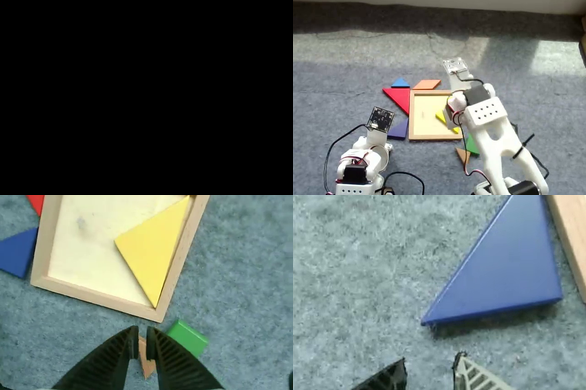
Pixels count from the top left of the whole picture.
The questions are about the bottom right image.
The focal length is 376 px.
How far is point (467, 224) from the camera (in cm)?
13.8
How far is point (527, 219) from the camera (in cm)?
12.6
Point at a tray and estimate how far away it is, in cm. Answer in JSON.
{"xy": [574, 216], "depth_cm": 12.4}
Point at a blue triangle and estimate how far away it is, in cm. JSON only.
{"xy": [502, 262], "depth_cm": 12.6}
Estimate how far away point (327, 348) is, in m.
0.14
